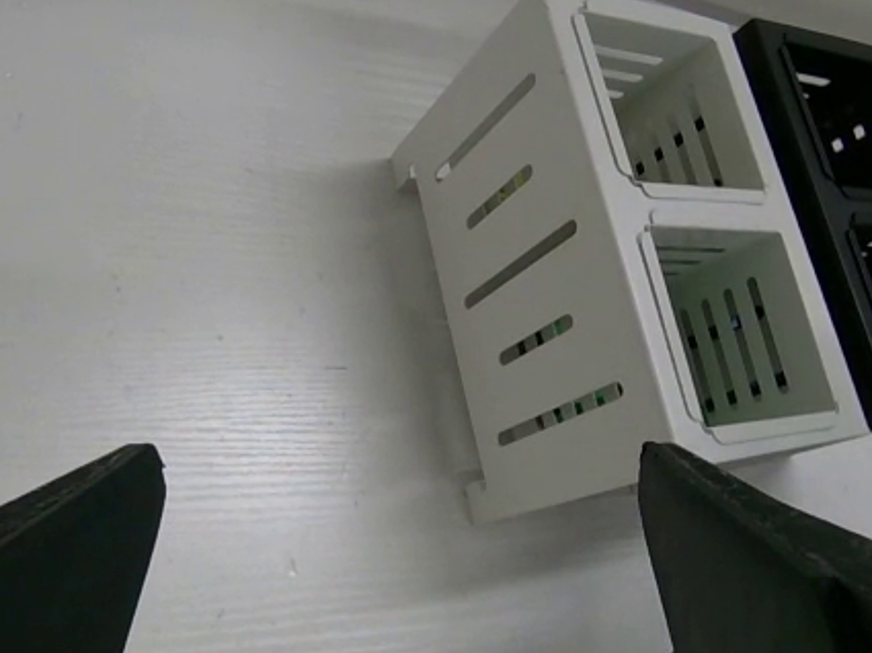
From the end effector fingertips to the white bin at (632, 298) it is 151 mm.
